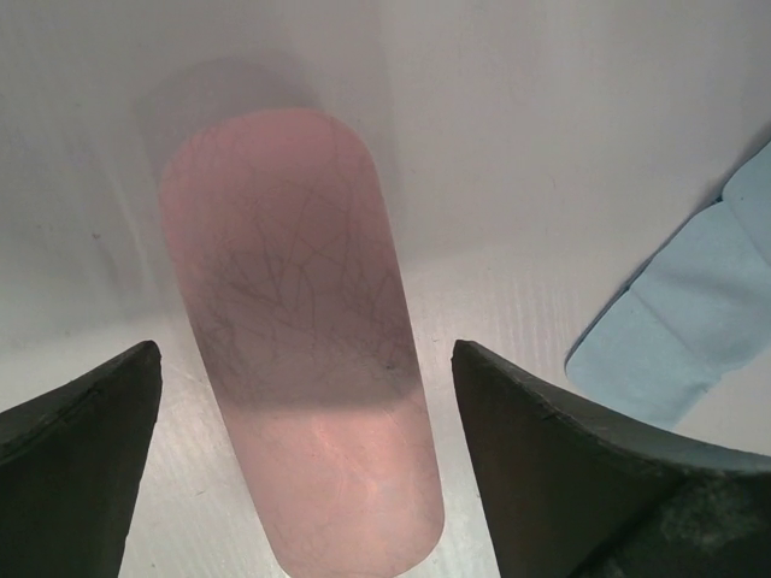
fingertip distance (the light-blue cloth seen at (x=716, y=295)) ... 17.7 cm
